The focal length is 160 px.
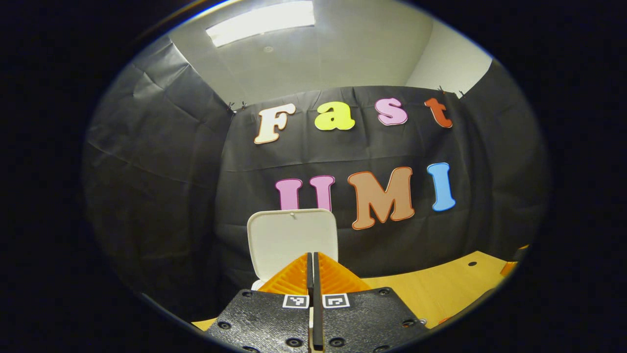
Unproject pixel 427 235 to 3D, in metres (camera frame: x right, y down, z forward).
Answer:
(0.601, 0.345, 0.603)

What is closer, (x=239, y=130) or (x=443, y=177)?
(x=443, y=177)

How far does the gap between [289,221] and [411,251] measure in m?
0.73

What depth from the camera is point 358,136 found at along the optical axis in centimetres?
77.6

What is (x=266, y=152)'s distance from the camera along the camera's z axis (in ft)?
2.73

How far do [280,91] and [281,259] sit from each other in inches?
83.29

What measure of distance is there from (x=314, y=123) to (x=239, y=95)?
1629 millimetres

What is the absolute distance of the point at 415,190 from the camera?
65.7cm

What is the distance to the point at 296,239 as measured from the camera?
0.923 feet

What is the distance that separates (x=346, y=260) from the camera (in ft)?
2.20

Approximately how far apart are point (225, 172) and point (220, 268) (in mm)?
691

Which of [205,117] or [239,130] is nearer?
[205,117]

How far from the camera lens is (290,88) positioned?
5.553 feet

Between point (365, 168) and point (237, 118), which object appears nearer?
point (365, 168)

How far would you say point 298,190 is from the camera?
0.76 meters

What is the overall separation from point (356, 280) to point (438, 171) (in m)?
0.84

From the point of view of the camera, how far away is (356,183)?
0.71m

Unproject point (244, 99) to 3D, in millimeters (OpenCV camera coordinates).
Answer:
(-982, -1264, 1771)

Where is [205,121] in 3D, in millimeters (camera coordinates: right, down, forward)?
(-595, -354, 648)

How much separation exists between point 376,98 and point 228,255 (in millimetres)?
1433

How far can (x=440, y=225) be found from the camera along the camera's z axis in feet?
1.95
